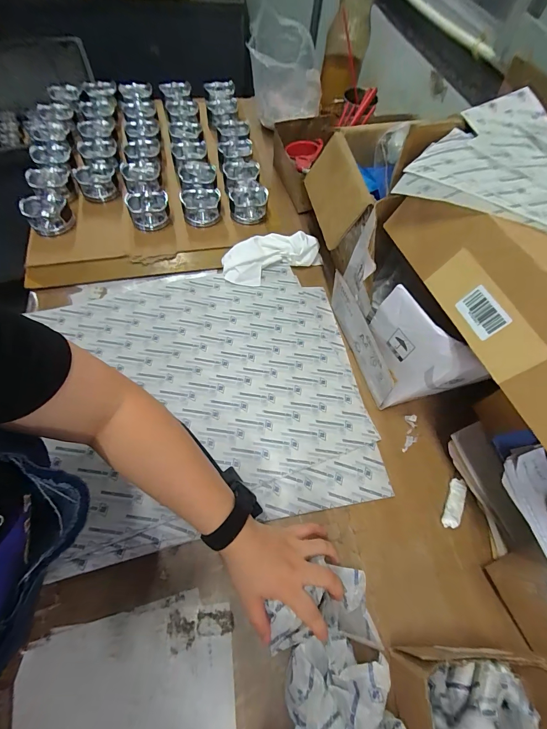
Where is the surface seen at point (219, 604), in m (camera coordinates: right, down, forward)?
(-0.068, 0.298, 0.392)

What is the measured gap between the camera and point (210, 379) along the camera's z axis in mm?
534

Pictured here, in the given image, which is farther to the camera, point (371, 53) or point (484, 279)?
point (371, 53)

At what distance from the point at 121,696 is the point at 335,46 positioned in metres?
1.343

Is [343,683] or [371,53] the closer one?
[343,683]

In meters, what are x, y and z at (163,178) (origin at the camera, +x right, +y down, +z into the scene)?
(-0.267, -0.450, 0.793)

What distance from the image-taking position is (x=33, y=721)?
0.325 m

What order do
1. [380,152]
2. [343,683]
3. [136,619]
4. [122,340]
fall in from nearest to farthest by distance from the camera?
[343,683] → [136,619] → [122,340] → [380,152]

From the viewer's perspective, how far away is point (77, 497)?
28.4 cm

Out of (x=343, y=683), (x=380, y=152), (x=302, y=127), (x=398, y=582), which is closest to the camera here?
(x=343, y=683)

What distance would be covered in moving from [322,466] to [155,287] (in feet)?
1.444

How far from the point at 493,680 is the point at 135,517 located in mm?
441

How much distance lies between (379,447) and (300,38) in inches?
36.10

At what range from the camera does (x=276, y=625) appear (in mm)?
336

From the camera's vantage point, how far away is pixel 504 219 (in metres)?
0.326

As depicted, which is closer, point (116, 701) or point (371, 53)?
point (116, 701)

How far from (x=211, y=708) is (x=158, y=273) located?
2.168 feet

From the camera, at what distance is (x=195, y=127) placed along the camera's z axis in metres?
0.818

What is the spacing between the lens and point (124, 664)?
0.359m

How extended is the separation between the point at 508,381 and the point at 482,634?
0.326 metres

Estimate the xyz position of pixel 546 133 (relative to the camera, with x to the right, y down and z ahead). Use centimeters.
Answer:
(33.2, -28.1, 41.2)

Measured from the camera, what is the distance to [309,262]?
26.42 inches

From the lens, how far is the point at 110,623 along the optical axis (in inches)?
14.79
